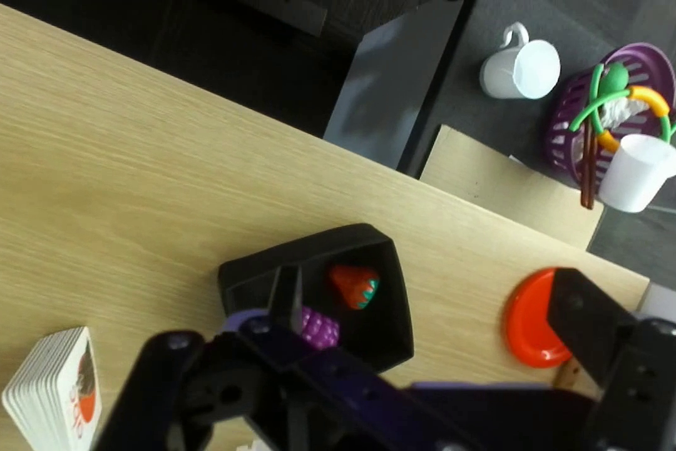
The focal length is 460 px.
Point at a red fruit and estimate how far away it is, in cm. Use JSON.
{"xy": [353, 285], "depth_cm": 45.5}
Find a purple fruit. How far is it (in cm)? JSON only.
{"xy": [321, 329], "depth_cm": 45.8}
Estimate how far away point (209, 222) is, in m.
0.44
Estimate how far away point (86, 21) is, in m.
1.04
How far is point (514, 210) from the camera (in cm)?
75.6
